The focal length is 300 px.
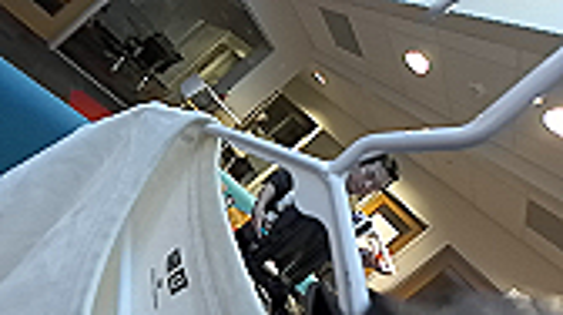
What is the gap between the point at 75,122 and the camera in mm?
1037
